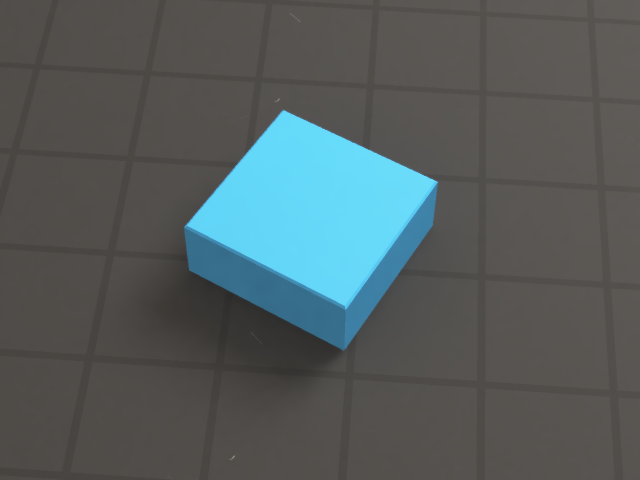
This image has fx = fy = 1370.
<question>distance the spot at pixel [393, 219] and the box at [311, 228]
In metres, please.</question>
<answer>0.029</answer>
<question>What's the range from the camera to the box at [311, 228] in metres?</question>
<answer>0.471</answer>
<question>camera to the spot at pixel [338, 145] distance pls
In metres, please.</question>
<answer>0.494</answer>
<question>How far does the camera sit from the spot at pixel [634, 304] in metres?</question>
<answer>0.486</answer>
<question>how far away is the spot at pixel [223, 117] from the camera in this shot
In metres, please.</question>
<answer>0.537</answer>
